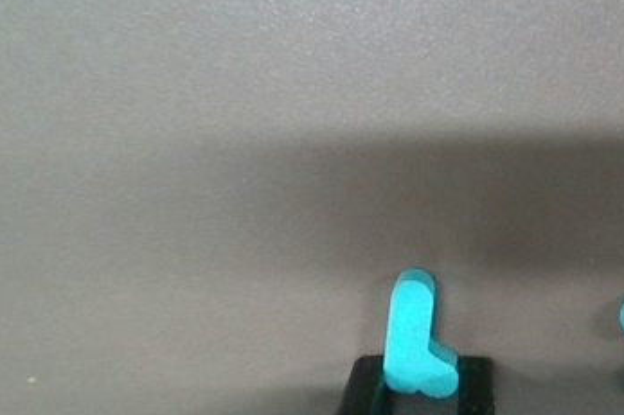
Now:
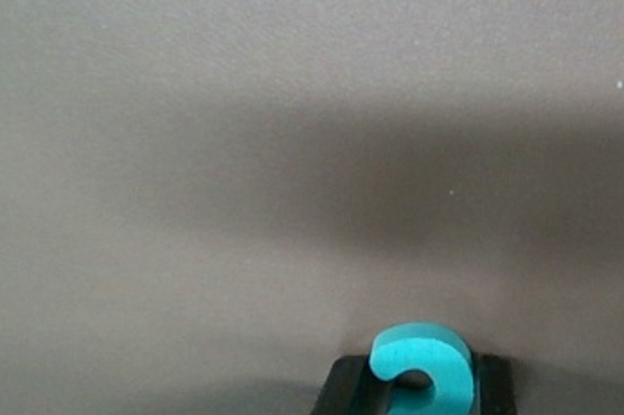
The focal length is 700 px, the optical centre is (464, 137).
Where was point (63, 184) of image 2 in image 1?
[289, 214]
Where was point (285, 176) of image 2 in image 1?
[505, 163]
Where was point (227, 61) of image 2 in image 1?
[431, 60]
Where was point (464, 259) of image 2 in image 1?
out of view
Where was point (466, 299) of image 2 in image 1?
out of view
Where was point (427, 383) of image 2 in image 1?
out of view
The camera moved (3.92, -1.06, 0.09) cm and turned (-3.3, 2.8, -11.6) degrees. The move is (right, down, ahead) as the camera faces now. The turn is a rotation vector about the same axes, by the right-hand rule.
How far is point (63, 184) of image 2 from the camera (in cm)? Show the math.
In image 1: (289, 214)
Lens distortion: small
Without the rotation = (289, 214) rotated by (3.3, -2.8, 11.6) degrees = (245, 134)
Disparity in x = 245 - 63 = 182 px
Pixels from centre = 245 - 464 = -219 px
Depth = (focal length * move right - pixels from centre * move ahead) / disparity = (700 * 3.92 - (-219) * 0.09) / 182 = (2744 - (-19.71)) / 182 = 2763.71 / 182 = 15.2 cm
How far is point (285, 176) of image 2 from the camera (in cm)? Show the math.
In image 1: (505, 163)
Lens distortion: small
Without the rotation = (505, 163) rotated by (3.3, -2.8, 11.6) degrees = (469, 127)
Disparity in x = 469 - 285 = 184 px
Pixels from centre = 469 - 464 = 5 px
Depth = (focal length * move right - pixels from centre * move ahead) / disparity = (700 * 3.92 - 5 * 0.09) / 184 = (2744 - 0.45) / 184 = 2743.55 / 184 = 14.9 cm
